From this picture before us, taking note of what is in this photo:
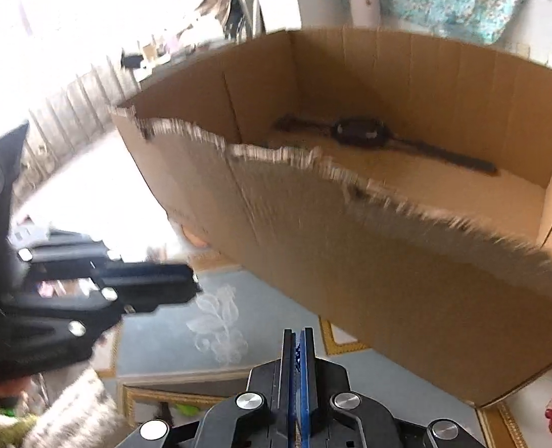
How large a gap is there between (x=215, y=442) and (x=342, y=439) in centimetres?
3.1

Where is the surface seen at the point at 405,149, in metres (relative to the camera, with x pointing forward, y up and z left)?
(0.268, 0.072, -0.119)

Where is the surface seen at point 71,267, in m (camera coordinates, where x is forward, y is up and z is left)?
(0.160, -0.022, 0.126)

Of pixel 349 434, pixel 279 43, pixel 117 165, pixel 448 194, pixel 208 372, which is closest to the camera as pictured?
pixel 349 434

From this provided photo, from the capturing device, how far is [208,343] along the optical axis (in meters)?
0.17

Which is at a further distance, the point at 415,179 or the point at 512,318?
the point at 415,179

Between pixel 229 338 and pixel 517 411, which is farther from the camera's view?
pixel 229 338

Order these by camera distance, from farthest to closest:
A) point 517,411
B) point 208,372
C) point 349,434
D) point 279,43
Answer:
point 279,43 → point 208,372 → point 517,411 → point 349,434

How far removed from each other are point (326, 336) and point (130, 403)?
128 mm

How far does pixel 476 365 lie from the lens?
89mm

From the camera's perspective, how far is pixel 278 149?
1.006 feet

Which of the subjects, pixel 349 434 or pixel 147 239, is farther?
pixel 147 239

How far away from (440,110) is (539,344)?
0.24 meters

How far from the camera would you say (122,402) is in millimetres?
154

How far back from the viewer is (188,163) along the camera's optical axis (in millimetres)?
151

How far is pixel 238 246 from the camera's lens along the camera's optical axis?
185 millimetres

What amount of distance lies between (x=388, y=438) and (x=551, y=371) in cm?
13.6

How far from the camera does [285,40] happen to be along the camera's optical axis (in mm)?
304

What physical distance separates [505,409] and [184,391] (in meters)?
0.18

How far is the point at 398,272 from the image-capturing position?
0.09 m

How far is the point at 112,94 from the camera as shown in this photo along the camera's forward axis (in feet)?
7.01

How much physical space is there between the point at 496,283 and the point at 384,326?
0.07 m

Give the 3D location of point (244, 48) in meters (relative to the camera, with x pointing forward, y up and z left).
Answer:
(0.273, 0.176, 0.034)
